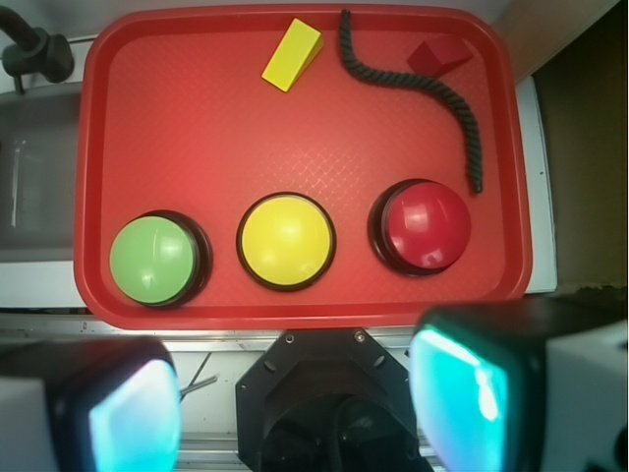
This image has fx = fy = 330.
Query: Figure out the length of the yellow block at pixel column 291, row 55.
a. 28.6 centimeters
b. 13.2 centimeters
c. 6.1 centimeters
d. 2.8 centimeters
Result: c
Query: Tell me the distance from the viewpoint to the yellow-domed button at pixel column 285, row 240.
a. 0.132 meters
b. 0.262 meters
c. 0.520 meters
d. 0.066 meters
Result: b
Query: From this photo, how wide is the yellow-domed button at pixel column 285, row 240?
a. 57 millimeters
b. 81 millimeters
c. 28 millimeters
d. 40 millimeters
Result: b
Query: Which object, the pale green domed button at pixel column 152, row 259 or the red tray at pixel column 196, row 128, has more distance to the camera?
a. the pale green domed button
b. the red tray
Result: b
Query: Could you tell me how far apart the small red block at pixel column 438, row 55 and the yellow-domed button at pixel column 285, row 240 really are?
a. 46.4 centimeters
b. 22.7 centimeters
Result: b
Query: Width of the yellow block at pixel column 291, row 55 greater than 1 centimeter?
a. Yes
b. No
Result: a
